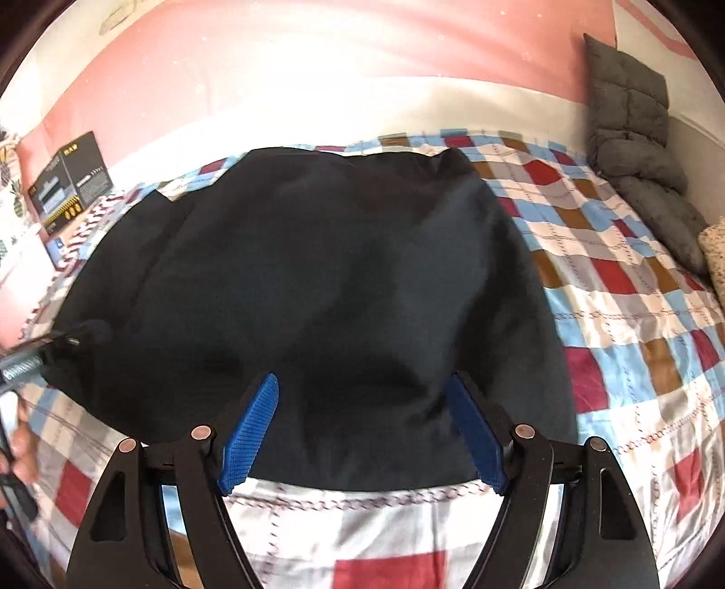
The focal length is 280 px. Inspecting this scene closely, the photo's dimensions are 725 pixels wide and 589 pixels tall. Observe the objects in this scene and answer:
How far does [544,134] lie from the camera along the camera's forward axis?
52.1cm

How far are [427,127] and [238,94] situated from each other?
1.578ft

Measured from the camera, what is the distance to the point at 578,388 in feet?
0.575

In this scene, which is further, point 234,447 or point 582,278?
point 582,278

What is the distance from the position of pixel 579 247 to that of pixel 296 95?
66.2 cm

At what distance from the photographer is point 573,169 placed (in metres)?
0.480

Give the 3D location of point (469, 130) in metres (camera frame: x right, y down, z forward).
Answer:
(0.270, -0.432, 0.558)

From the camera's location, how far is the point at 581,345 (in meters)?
0.203

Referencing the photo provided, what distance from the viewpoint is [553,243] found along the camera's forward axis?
31.4cm

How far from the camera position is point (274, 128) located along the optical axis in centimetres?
57.8

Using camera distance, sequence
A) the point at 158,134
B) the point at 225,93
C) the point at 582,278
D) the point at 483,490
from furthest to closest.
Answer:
the point at 158,134, the point at 225,93, the point at 582,278, the point at 483,490

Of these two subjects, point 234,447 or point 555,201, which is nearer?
point 234,447

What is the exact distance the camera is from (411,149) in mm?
544

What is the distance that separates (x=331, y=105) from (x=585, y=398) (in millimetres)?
713

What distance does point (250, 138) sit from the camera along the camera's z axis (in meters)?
0.593

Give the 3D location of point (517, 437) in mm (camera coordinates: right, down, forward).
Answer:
(45, 38, 64)

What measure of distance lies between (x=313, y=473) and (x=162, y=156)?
91.5 cm

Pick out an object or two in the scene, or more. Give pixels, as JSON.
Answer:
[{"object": "dark printed box", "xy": [73, 181]}, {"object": "dark garment", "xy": [316, 281]}, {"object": "checked quilt", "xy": [611, 253]}, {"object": "grey quilted cushion", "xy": [635, 132]}]
